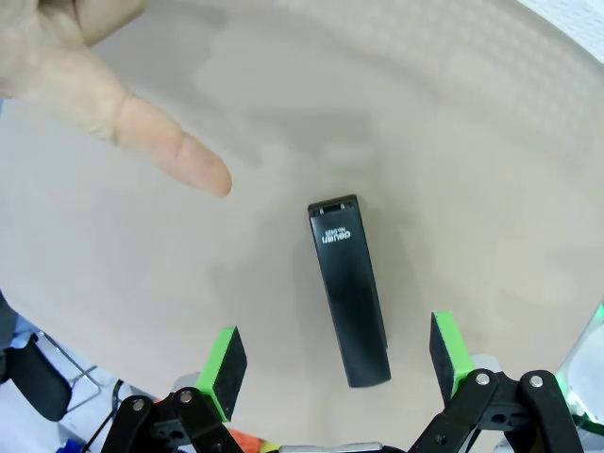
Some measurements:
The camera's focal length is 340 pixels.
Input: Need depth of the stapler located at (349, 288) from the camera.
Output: 19.2 centimeters.
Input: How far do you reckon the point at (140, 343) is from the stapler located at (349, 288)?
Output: 20.4 centimeters.
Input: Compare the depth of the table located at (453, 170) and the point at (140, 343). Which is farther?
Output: The point at (140, 343).
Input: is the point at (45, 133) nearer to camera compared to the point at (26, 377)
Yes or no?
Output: Yes.
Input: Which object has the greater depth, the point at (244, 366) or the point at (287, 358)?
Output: The point at (287, 358).
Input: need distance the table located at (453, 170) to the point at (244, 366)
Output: 17.6 centimeters.
